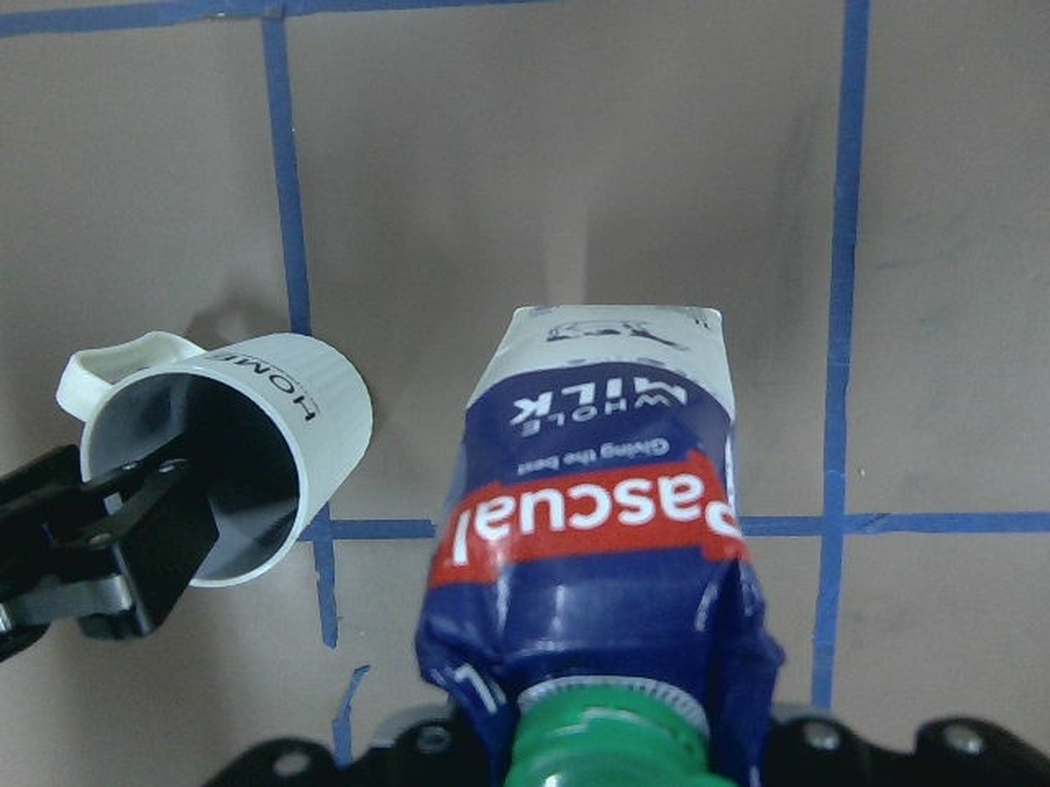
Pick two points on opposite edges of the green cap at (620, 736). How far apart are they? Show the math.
Real size ≈ 2.7 cm
Endpoints: (515, 736), (699, 736)
Size in pixels = 699 − 515 = 184 px
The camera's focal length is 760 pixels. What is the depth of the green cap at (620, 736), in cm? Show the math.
Depth = focal length × real size ÷ size in pixels = 760 × 2.7 ÷ 184 = 11.2 cm
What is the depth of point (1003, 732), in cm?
10.5
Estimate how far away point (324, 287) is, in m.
0.349
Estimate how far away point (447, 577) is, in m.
0.126
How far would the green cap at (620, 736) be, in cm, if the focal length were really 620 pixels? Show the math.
Depth = focal length × real size ÷ size in pixels = 620 × 2.7 ÷ 184 = 9.1 cm
